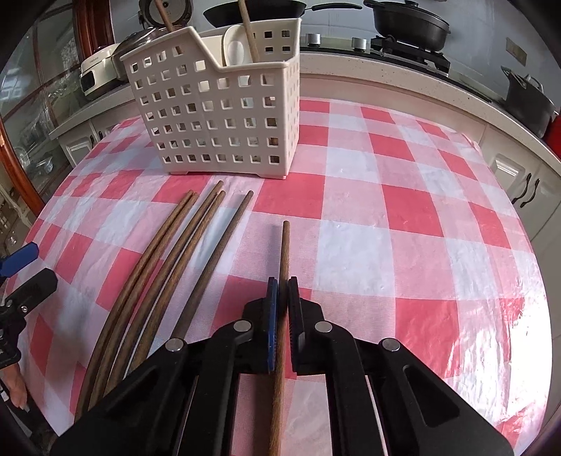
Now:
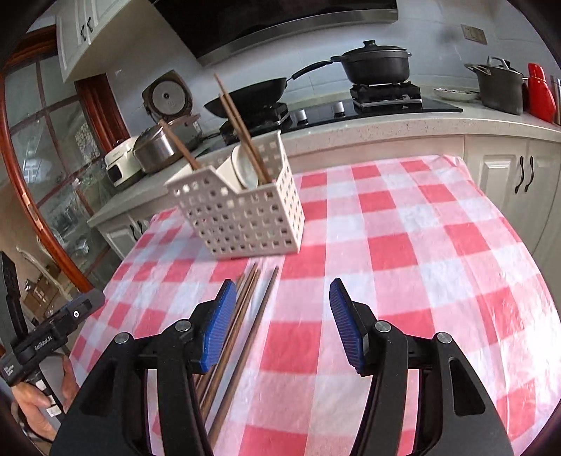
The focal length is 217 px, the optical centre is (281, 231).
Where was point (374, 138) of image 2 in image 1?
[396, 84]
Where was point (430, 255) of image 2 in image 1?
[456, 230]
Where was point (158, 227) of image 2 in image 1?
[116, 135]
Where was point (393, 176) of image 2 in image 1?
[410, 130]
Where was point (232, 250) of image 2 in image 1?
[191, 161]
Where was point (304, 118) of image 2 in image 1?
[317, 42]
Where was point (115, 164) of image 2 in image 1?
[90, 70]
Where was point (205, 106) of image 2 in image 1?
[205, 13]
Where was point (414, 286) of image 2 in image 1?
[440, 264]
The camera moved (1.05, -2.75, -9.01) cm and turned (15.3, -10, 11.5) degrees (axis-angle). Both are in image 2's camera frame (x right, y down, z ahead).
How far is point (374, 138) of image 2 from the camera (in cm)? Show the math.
Match in image 1: (396, 84)
Lens distortion: too large to triangulate
Estimated depth ≈ 39.7 cm
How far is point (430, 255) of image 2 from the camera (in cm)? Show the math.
Match in image 1: (456, 230)
Lens distortion: too large to triangulate
Estimated depth ≈ 21.4 cm
